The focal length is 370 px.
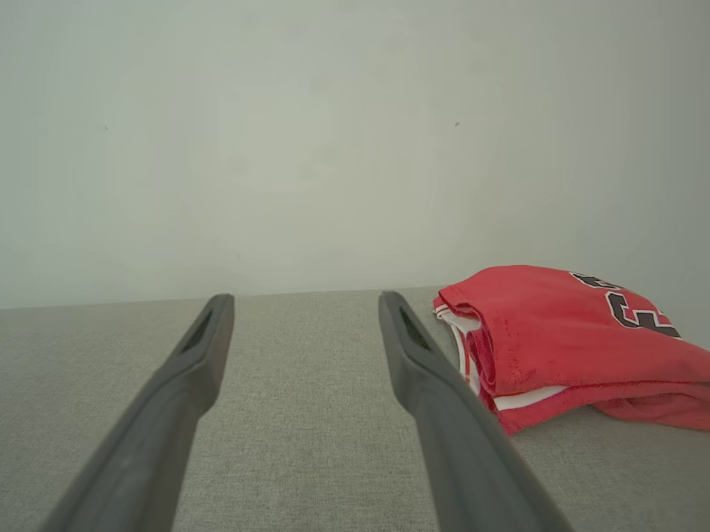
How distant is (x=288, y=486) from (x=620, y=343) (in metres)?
0.258

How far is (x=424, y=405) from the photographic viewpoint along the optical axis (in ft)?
0.255

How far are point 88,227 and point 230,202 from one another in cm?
28.0

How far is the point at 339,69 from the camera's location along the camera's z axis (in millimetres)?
548

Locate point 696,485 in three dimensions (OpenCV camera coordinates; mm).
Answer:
(216, 139, 239)

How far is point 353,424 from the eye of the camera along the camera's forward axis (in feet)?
0.901

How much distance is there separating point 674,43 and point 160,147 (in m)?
0.806

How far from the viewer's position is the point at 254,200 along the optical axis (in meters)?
0.617

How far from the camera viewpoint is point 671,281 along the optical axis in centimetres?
70.5

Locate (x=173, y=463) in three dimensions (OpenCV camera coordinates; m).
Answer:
(-0.033, 0.037, 0.064)

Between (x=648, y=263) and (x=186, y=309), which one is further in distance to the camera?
(x=648, y=263)

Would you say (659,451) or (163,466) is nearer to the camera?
(163,466)

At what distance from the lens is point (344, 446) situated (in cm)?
25.7

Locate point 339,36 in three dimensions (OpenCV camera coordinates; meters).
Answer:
(-0.023, -0.339, 0.531)

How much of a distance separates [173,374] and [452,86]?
0.604m

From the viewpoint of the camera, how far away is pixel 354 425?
0.273 m

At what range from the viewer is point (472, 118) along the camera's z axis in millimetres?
584

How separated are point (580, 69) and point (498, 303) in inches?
18.49

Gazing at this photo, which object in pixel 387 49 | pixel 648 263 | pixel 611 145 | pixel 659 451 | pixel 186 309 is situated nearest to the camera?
pixel 659 451

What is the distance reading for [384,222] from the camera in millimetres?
642

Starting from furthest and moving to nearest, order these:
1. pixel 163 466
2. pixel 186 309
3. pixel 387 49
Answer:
pixel 387 49 → pixel 186 309 → pixel 163 466

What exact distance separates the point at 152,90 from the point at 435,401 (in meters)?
0.656

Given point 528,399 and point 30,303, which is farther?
point 30,303
